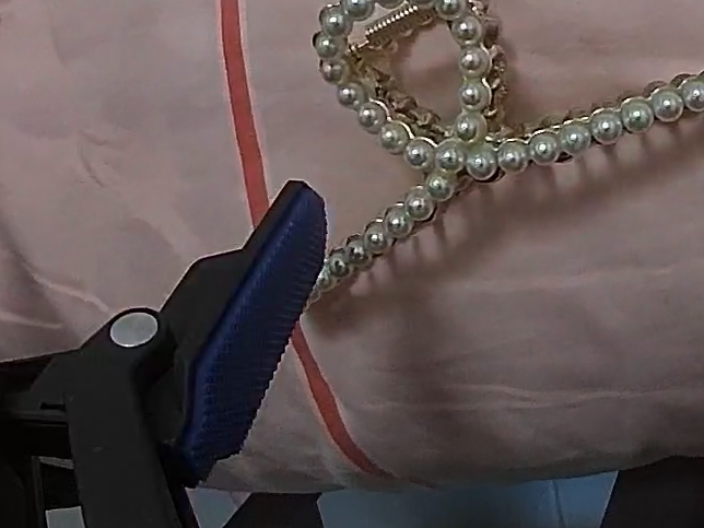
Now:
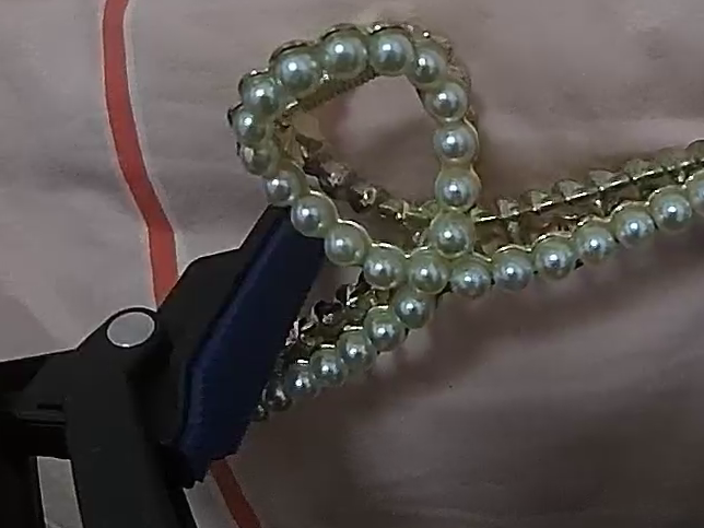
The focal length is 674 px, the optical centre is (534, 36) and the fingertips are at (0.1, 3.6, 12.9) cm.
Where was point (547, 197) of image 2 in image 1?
[565, 115]
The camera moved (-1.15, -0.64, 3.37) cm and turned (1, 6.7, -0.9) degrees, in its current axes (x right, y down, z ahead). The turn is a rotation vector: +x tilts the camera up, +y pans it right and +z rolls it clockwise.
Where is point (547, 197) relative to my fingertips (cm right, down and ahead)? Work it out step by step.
Same point in image 1: (565, 115)
Lens distortion: small
With the camera's turn undone = (565, 115) rotated by (-1, -6.7, 0.9) degrees = (485, 127)
Parallax in y = 127 - 197 = -70 px
Pixels from centre = 127 - 36 = 91 px
Depth = (focal length * move down - pixels from centre * move ahead) / parallax = (674 * (-0.64) - 91 * 3.37) / (-70) = (-431.36 - 306.67) / (-70) = -738.03 / (-70) = 10.5 cm
Right of the camera = (x - centre x) * depth / focal length = (547 - 534) * 10.5 / 674 = 0.2 cm
Down from the camera = (y - centre y) * depth / focal length = (197 - 36) * 10.5 / 674 = 2.5 cm
From the fingertips = (right, down, depth) - fingertips = (0.2, 2.5, 10.5) - (0.1, 3.6, 12.9) = (0.1, -1.1, -2.4) cm
Would the fingertips close on that exact spot? maybe
